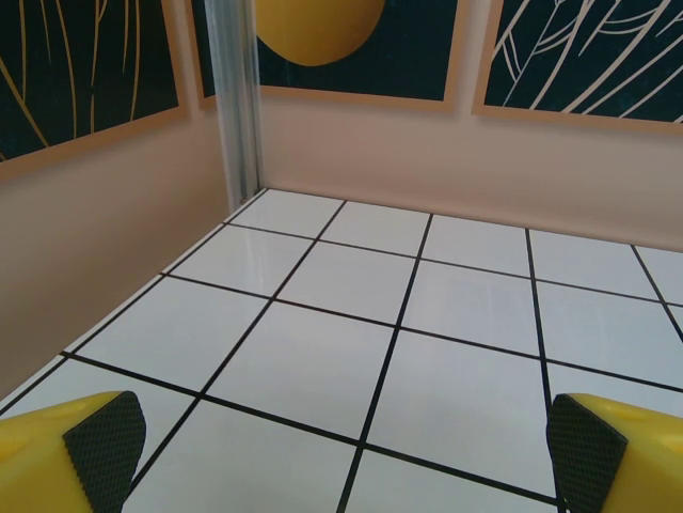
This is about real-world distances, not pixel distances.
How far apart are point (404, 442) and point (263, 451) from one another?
7.6 cm

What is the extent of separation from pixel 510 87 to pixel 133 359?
0.412 metres

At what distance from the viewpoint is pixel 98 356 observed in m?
0.278

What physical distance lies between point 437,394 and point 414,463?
0.163ft

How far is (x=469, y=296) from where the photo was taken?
1.125 feet

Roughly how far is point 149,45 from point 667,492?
435 millimetres

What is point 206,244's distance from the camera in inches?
16.00

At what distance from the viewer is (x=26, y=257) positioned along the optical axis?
27.9 cm

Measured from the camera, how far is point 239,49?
1.479 feet

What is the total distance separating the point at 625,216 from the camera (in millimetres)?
437

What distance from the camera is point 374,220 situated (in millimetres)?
455

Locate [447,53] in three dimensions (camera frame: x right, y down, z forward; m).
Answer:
(0.108, -0.205, 0.420)

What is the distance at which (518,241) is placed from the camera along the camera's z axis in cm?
42.3

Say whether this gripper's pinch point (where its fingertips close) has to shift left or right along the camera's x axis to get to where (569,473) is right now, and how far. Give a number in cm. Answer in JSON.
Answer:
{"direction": "right", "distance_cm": 4.5}

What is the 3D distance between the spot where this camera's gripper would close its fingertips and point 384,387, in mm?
176

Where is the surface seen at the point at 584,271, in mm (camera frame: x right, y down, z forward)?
(220, 12, 377)

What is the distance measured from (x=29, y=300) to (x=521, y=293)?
14.42 inches

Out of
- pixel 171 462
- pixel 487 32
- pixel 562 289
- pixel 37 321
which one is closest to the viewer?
pixel 171 462

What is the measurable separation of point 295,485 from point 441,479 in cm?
7.3

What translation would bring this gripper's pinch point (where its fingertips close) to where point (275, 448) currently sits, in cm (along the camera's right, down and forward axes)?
(-3.5, 6.7, 13.1)

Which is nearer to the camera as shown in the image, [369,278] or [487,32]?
[369,278]

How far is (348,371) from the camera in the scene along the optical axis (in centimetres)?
27.2

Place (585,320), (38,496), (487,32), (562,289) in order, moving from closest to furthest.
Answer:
(38,496) < (585,320) < (562,289) < (487,32)

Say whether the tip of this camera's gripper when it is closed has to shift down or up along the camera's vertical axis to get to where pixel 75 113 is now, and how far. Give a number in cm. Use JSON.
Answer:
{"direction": "up", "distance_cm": 14.1}

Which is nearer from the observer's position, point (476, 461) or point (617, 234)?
point (476, 461)

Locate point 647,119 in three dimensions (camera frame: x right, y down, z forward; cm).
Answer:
(29.0, -13.2, 39.4)

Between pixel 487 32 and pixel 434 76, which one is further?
pixel 434 76
